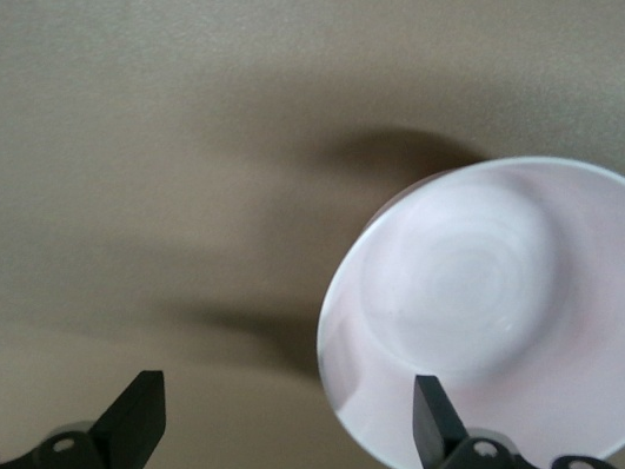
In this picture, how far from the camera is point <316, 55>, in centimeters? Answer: 15.6 cm
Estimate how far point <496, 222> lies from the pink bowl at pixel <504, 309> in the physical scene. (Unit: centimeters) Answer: 3.8 cm
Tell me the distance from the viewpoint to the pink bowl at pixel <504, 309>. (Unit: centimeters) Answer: 18.3 cm
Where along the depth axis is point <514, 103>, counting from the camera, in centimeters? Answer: 16.0 cm
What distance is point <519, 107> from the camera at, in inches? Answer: 6.3 in
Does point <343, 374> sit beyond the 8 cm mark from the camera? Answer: Yes
